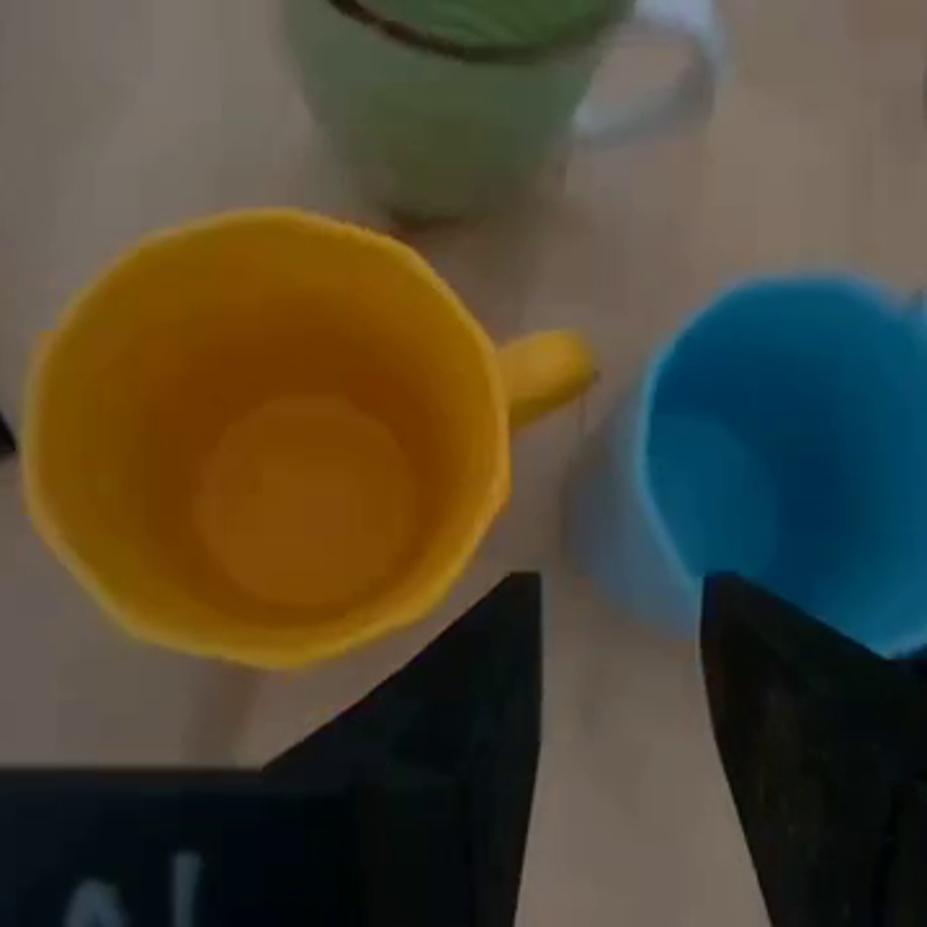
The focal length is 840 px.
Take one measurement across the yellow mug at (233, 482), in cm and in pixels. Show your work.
True span ≈ 9.0 cm
Opposite edges: (132, 633), (397, 243)
Apparent span = √((397 − 132)² + (633 − 243)²) = 472 px
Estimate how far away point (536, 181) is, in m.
0.293
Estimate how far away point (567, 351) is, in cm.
19.6
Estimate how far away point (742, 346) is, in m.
0.222
